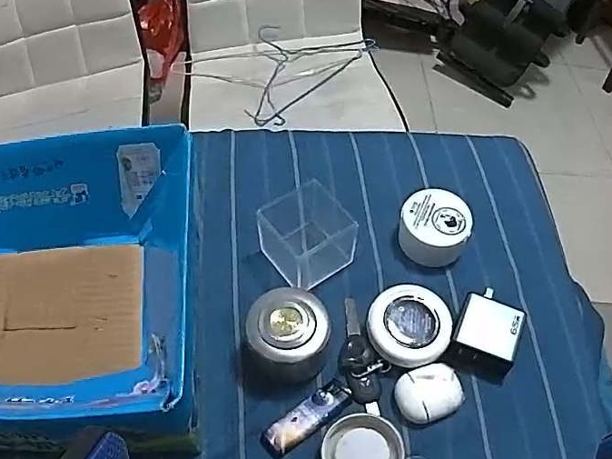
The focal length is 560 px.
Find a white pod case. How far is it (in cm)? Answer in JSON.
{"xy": [428, 393], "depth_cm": 45.0}
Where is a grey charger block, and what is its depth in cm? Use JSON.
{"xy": [489, 347], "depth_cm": 46.7}
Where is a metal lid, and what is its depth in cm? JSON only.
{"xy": [364, 454], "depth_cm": 41.7}
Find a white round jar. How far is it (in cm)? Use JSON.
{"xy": [437, 224], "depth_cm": 52.1}
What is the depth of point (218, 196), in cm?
55.9
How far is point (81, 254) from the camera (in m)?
0.504
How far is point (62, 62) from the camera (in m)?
1.068
